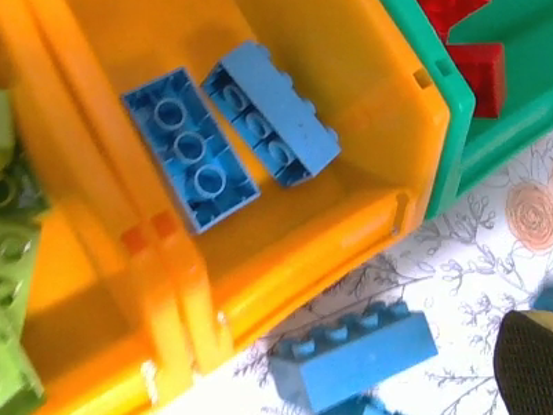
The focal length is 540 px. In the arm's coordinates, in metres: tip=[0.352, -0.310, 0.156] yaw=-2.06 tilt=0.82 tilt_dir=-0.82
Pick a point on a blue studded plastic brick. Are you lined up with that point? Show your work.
Blue studded plastic brick: pixel (207, 175)
Where the gripper would land, going straight down: (150, 330)
Error right in the picture ≈ 0.030 m
Error up in the picture ≈ 0.061 m
Picture right, in the arm's axes = (cos(yaw), sin(yaw)) = (cos(-2.06), sin(-2.06)) = (-0.470, -0.883)
Picture up, in the arm's axes = (-sin(yaw), cos(yaw)) = (0.883, -0.470)
Move = error right · picture right + error up · picture up = 0.030 · (-0.470, -0.883) + 0.061 · (0.883, -0.470) = (0.040, -0.055) m
New position = tip + move = (0.352, -0.310) + (0.040, -0.055) = (0.392, -0.365) m
Length of the move = √(0.040² + (-0.055)²) = 0.068 m
Lined up (within 0.02 m)? 0.068 ≥ 0.02, so no
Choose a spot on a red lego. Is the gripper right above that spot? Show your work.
Red lego: pixel (480, 62)
Where the gripper would land, going straight down: (150, 330)
Error right in the picture ≈ 0.154 m
Error up in the picture ≈ 0.116 m
Picture right, in the arm's axes = (cos(yaw), sin(yaw)) = (cos(-2.06), sin(-2.06)) = (-0.470, -0.883)
Picture up, in the arm's axes = (-sin(yaw), cos(yaw)) = (0.883, -0.470)
Move = error right · picture right + error up · picture up = 0.154 · (-0.470, -0.883) + 0.116 · (0.883, -0.470) = (0.030, -0.191) m
New position = tip + move = (0.352, -0.310) + (0.030, -0.191) = (0.382, -0.501) m
Length of the move = √(0.030² + (-0.191)²) = 0.193 m
Lined up (within 0.02 m)? 0.193 ≥ 0.02, so no
